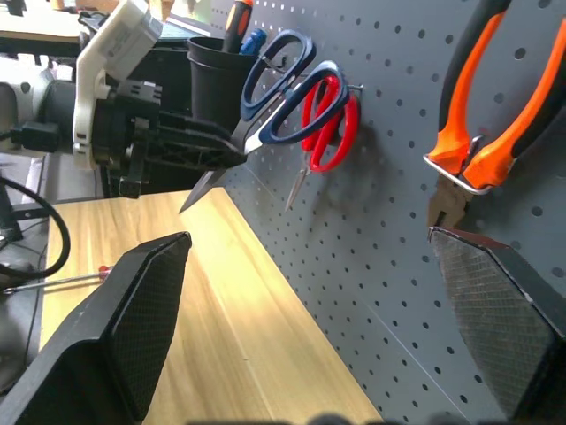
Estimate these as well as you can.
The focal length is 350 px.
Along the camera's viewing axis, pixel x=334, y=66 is 10.4 in out.
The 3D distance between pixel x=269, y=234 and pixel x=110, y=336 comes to 17.5 in.
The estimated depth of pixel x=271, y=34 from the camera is 16.1 in.
